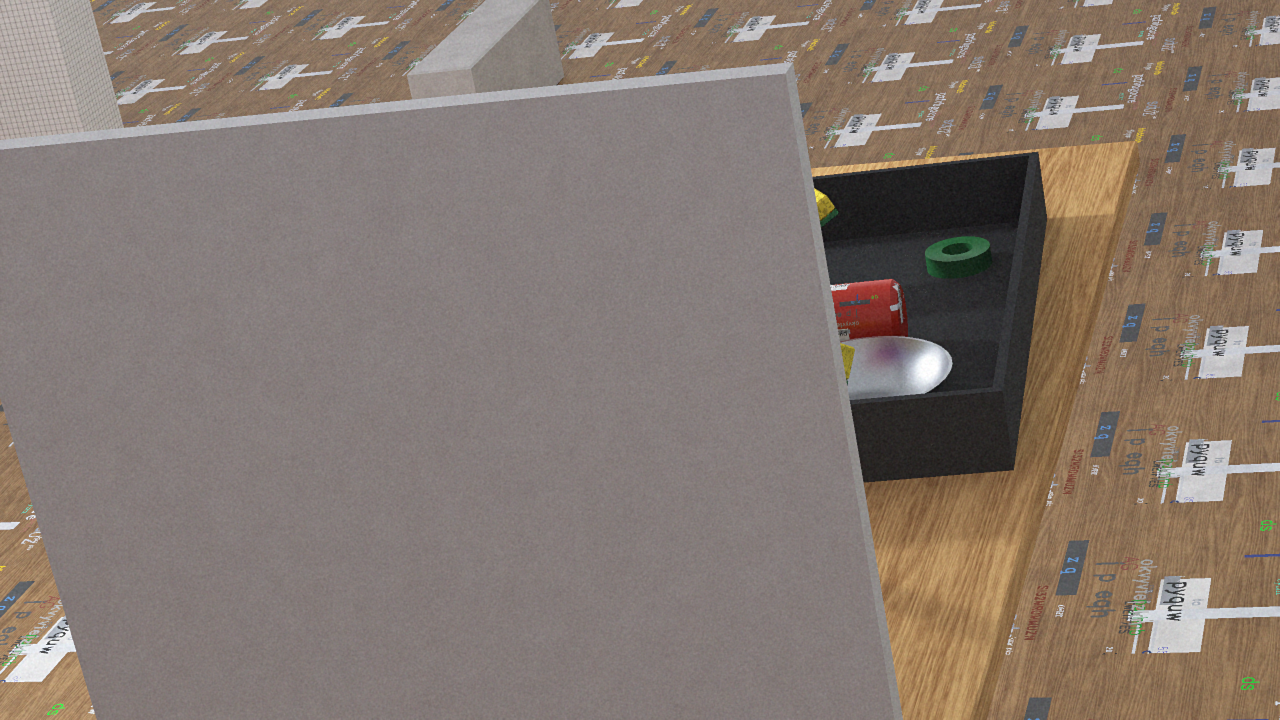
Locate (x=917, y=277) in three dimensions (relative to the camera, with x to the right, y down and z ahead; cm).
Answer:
(28.3, -8.4, 270.4)

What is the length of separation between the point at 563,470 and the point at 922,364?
2.896ft

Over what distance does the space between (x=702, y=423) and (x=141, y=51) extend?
5.637m

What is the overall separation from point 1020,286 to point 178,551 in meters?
1.007

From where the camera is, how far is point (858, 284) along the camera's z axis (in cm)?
252.0

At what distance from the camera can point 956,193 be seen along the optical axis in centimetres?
279.8

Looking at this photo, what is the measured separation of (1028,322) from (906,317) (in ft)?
0.391

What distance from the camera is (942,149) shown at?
5083 mm

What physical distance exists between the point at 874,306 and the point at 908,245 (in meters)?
0.311

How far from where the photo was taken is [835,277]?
2.746 m

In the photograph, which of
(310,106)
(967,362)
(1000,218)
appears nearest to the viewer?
(967,362)

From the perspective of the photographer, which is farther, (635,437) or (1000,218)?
(1000,218)

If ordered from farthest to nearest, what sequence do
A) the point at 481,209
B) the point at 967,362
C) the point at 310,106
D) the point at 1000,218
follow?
1. the point at 310,106
2. the point at 1000,218
3. the point at 967,362
4. the point at 481,209

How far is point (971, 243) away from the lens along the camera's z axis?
2711 millimetres

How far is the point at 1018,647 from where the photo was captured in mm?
3294

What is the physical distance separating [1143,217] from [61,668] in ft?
6.544

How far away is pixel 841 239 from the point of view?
2.843 m

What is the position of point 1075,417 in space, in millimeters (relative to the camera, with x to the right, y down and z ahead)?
(637, 84, 3875)

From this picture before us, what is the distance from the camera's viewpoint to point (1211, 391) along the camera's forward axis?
3872 mm

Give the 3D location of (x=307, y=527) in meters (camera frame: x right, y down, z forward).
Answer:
(-0.211, 0.106, 1.684)

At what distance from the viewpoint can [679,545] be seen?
161.7 centimetres
